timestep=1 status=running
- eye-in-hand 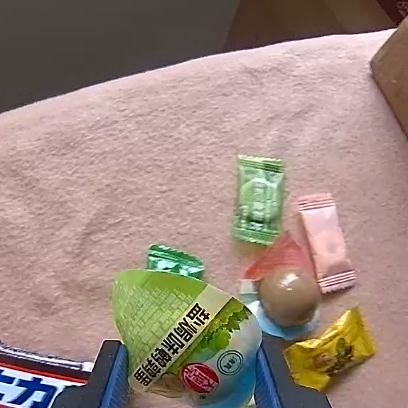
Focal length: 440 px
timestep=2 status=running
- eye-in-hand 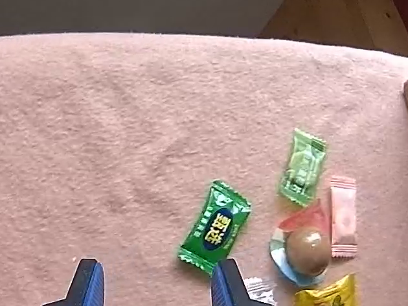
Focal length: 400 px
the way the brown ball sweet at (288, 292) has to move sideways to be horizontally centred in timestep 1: left.
